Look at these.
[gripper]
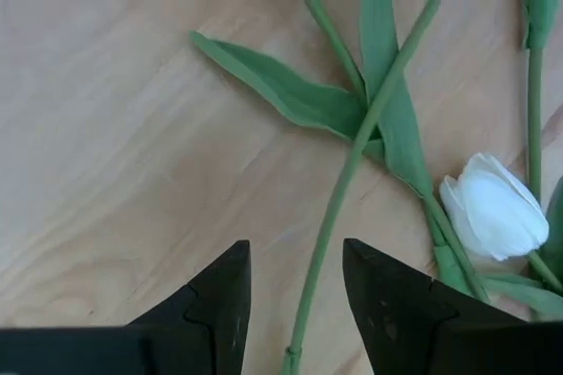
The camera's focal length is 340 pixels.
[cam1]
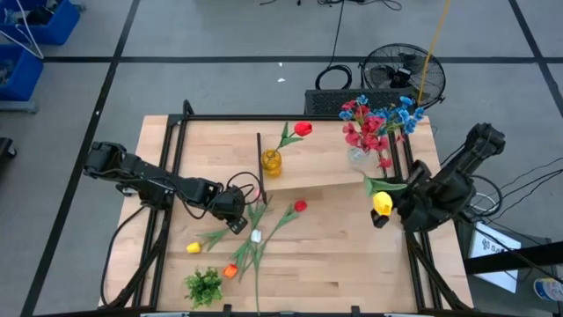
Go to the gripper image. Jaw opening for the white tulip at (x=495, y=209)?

3.3 cm.

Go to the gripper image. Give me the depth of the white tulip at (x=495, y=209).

12.9 cm.

